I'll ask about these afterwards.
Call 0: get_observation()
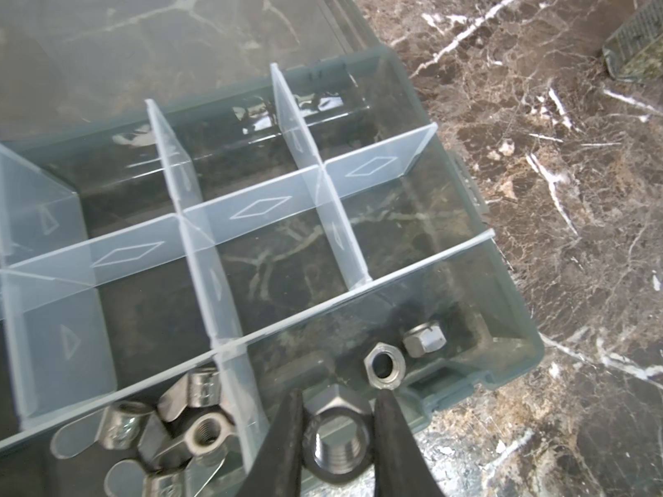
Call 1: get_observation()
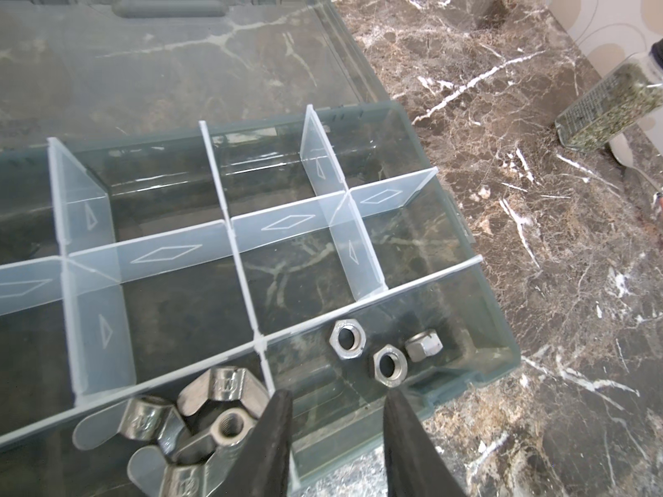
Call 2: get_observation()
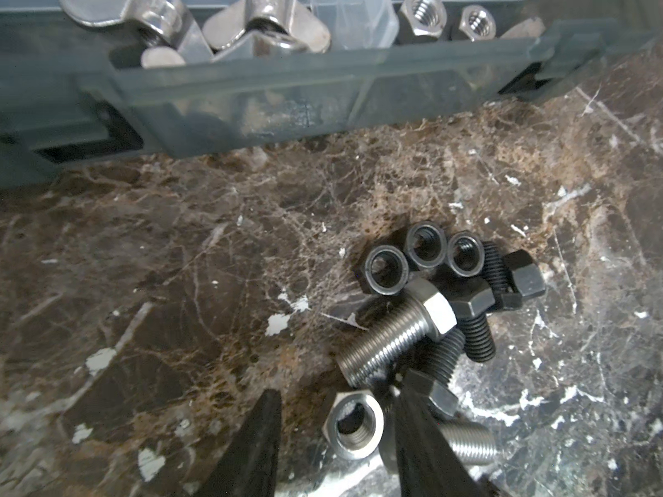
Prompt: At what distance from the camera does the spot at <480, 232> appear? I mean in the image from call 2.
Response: approx. 15 cm

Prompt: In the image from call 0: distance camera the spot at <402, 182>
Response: approx. 21 cm

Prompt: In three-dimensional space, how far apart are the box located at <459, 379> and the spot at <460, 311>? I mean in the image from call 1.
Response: approx. 6 cm

